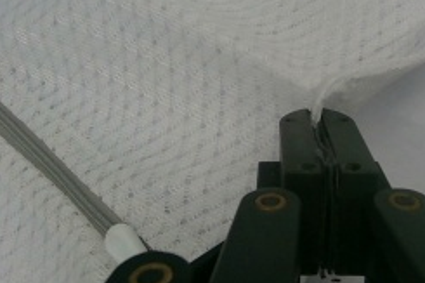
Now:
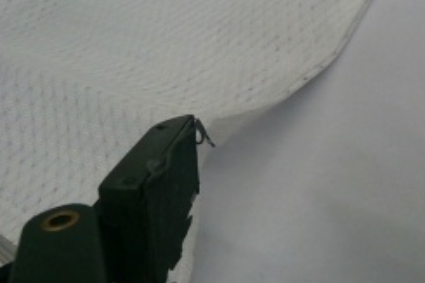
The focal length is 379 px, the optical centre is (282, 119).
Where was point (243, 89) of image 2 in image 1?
[369, 29]
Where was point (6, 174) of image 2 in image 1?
[78, 103]
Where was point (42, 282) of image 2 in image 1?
on the gripper
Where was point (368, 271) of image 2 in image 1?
out of view
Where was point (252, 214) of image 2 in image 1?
hidden
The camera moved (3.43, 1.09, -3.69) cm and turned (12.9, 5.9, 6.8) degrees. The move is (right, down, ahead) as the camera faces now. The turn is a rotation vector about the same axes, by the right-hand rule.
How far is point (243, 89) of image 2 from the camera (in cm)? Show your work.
Match in image 1: (369, 29)
Lens distortion: small
Corrected for the turn = (369, 29) rotated by (-12.9, -5.9, -6.8) degrees = (321, 110)
Disparity in x = 321 - 243 = 78 px
Pixels from centre = 321 - 282 = 39 px
Depth = (focal length * move right - pixels from centre * move ahead) / disparity = (379 * 3.43 - 39 * (-3.69)) / 78 = (1299.97 - (-143.91)) / 78 = 1443.88 / 78 = 18.5 cm
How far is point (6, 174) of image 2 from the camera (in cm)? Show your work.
Match in image 1: (78, 103)
Lens distortion: small
Corrected for the turn = (78, 103) rotated by (-12.9, -5.9, -6.8) degrees = (23, 220)
Disparity in y = 220 - 174 = 46 px
Pixels from centre = 220 - 119 = 101 px
Depth = (focal length * move down - pixels from centre * move ahead) / disparity = (379 * 1.09 - 101 * (-3.69)) / 46 = (413.11 - (-372.69)) / 46 = 785.8 / 46 = 17.1 cm
